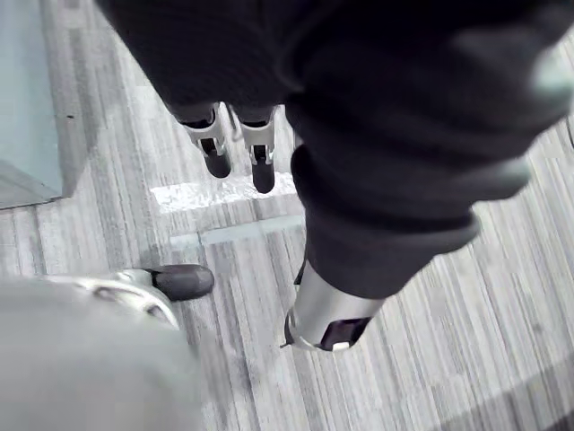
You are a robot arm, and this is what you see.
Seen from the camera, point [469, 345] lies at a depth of 72.4cm.
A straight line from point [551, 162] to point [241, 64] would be 130.3cm long.
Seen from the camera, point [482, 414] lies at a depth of 69.4cm.
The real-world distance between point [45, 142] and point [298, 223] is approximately 52.5cm.
